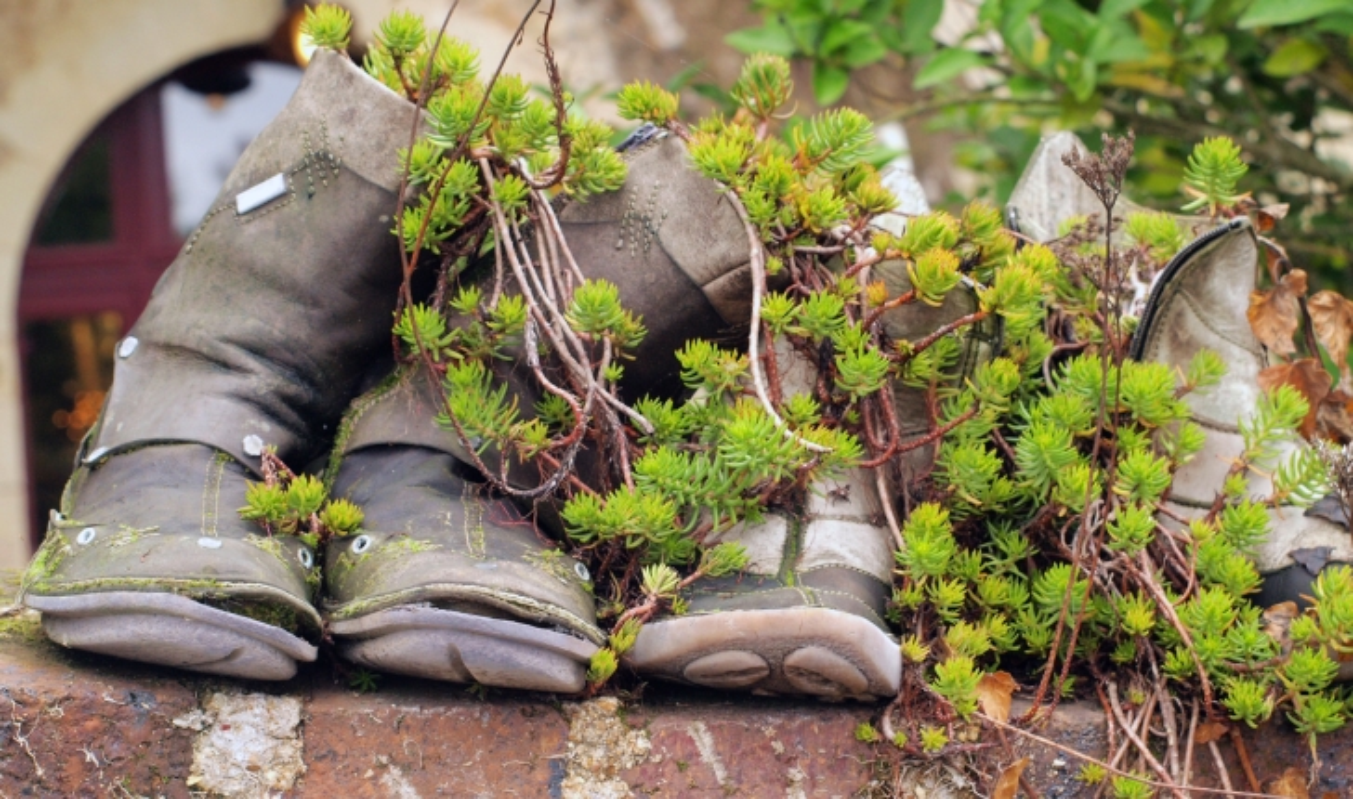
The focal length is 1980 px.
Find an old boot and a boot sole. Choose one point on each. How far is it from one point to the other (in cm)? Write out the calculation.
Old boot: at (235, 398), depth ≈ 81.5 cm
Boot sole: at (170, 632), depth ≈ 71.2 cm
Gap across the image ≈ 8.4 cm
Depth gap = 81.5 - 71.2 = 10.3 cm
Distance = sqrt(gap across the image^2 + depth gap^2) = sqrt(8.4^2 + 10.3^2) = 13.3 cm
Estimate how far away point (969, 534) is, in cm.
82.1
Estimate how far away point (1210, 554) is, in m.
0.79
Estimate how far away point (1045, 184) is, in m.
0.98
